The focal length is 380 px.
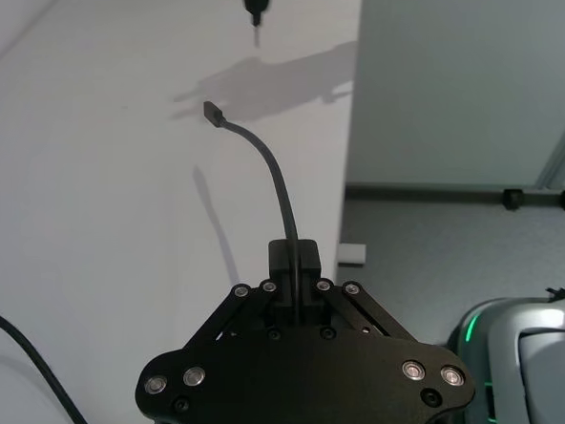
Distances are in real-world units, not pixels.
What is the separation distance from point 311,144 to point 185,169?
0.428 ft

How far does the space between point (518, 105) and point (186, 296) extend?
896mm

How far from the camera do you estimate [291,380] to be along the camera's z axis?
0.103 meters

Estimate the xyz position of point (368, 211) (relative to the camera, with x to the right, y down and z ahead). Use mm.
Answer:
(269, -1, 1173)

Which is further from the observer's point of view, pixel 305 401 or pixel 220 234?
pixel 220 234

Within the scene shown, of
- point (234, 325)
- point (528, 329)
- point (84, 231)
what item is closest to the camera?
point (234, 325)

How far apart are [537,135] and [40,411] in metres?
1.082

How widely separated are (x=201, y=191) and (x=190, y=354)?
0.865ft

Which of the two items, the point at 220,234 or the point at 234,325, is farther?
the point at 220,234

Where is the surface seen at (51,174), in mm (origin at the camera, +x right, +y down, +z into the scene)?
(-256, -42, 411)

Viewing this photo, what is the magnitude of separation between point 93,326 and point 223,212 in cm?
14.0

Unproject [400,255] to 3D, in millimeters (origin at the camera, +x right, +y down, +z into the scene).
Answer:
(335, 124, 1071)

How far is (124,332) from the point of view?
0.936 ft

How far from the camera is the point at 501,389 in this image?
60.3cm

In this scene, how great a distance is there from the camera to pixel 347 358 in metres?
0.109

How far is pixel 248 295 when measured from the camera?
150 millimetres

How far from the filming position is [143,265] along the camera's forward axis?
1.069 feet

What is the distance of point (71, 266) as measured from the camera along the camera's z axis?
33.0 cm

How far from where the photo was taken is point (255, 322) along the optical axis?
0.142 metres

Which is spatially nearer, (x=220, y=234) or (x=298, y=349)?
(x=298, y=349)

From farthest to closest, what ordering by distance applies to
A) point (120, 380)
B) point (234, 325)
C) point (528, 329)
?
1. point (528, 329)
2. point (120, 380)
3. point (234, 325)

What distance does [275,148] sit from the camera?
36.4 cm

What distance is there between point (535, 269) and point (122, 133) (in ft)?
3.472
